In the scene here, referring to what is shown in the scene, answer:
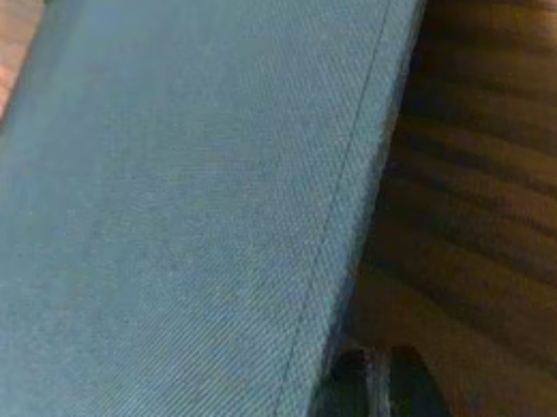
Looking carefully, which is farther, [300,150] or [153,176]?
[153,176]

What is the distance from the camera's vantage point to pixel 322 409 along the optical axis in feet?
0.257

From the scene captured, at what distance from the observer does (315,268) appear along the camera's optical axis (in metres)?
0.102

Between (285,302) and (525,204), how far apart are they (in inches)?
1.60

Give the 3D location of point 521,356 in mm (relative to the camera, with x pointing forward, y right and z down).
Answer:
(112, 40, 24)

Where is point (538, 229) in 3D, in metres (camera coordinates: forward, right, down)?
(0.106, 0.041, 0.004)

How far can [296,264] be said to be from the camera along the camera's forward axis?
106 mm

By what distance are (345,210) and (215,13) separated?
69 mm

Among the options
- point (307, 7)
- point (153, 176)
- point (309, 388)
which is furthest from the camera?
point (153, 176)

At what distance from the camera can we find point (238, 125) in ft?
0.426

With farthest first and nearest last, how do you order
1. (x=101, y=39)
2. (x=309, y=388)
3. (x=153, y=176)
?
(x=101, y=39) → (x=153, y=176) → (x=309, y=388)

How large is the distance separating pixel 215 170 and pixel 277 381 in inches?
1.84

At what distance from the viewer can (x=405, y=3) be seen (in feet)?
0.340

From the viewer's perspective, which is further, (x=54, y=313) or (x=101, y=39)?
(x=101, y=39)

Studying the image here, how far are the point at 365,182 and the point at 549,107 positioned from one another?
31mm

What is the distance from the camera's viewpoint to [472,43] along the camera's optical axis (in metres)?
0.111

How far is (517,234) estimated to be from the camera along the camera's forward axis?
0.360 feet

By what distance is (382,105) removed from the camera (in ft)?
0.335

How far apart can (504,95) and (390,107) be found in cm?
2.1

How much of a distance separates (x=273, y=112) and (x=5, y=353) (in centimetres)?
9.8

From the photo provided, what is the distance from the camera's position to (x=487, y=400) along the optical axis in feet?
0.394

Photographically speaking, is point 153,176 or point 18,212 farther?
point 18,212

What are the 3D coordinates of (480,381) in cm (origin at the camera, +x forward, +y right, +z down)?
(12.0, 3.5, 3.0)
